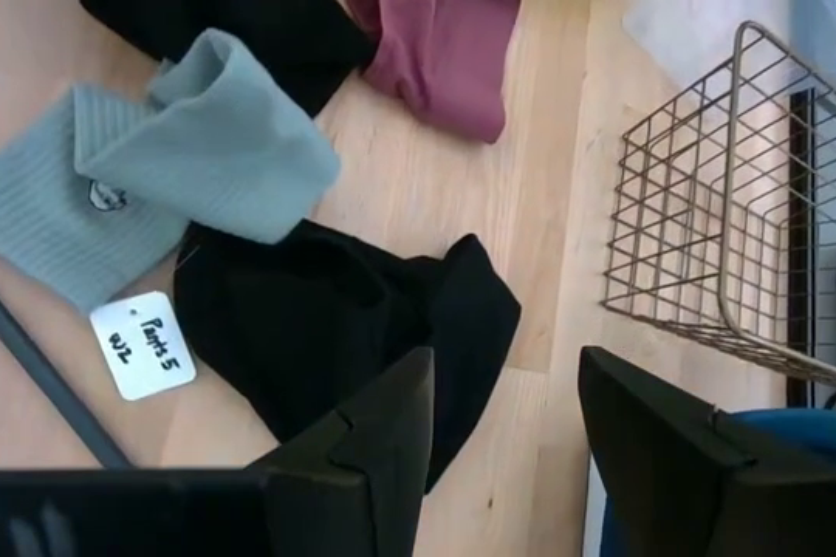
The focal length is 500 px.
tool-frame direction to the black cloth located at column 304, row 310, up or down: down
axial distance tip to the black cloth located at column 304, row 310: 131 mm
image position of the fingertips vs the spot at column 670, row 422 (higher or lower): higher
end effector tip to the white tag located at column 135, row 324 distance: 219 mm
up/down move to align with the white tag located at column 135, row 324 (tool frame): 52 mm down
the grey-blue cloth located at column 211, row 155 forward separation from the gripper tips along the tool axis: 128 mm
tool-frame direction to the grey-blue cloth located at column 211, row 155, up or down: up
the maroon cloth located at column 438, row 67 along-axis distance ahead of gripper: 268 mm
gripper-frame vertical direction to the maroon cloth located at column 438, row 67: up
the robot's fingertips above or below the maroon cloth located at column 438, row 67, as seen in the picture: below
